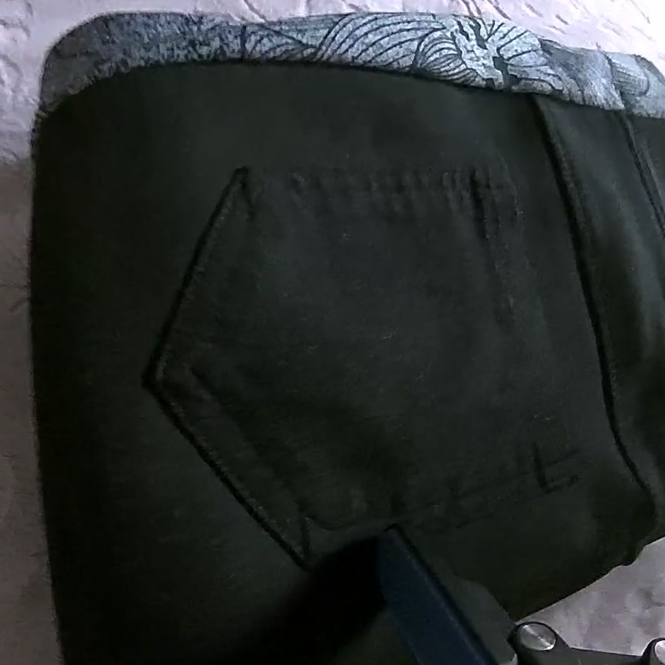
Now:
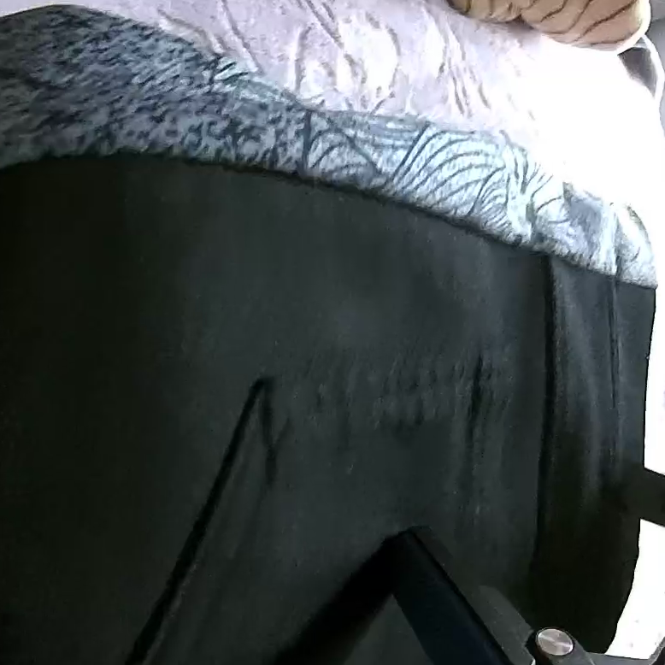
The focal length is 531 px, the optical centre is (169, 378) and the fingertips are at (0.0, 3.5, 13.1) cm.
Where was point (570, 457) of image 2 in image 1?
[613, 270]
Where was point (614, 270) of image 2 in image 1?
[622, 105]
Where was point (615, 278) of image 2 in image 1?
[626, 112]
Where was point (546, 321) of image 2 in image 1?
[546, 147]
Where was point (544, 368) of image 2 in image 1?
[555, 186]
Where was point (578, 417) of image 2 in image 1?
[611, 230]
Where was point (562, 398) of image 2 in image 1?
[585, 212]
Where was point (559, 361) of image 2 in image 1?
[570, 178]
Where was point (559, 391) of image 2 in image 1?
[578, 204]
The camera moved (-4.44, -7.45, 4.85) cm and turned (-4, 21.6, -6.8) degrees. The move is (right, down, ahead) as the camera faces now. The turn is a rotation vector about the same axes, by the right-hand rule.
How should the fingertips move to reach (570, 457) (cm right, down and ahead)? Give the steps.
Match in image 1: (613, 270)
Lens distortion: noticeable, but triangulation still works here
Corrected for the turn = (613, 270) rotated by (4, -21.6, 6.8) degrees = (357, 289)
Parallax in x = 357 - 570 = -213 px
Pixels from centre = 357 - 169 = 188 px
Depth = (focal length * move right - pixels from centre * move ahead) / parallax = (531 * (-4.44) - 188 * 4.85) / (-213) = (-2357.64 - 911.8) / (-213) = -3269.44 / (-213) = 15.3 cm
Right of the camera: about 14.8 cm
Down from the camera: about 2.9 cm
From the fingertips = (right, down, depth) - fingertips = (14.8, 2.9, 15.3) - (0.0, 3.5, 13.1) = (14.8, -0.6, 2.2) cm
If I closed now, would that point be between the fingertips? no
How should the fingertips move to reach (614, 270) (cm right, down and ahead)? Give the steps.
Match in image 1: (622, 105)
Lens distortion: too large to triangulate
Estimated depth: about 19.0 cm
Right of the camera: about 22.2 cm
Down from the camera: about -5.4 cm
From the fingertips = (right, down, depth) - fingertips = (22.2, -5.4, 19.0) - (0.0, 3.5, 13.1) = (22.2, -8.9, 5.9) cm
If I closed now, would that point be between the fingertips? no
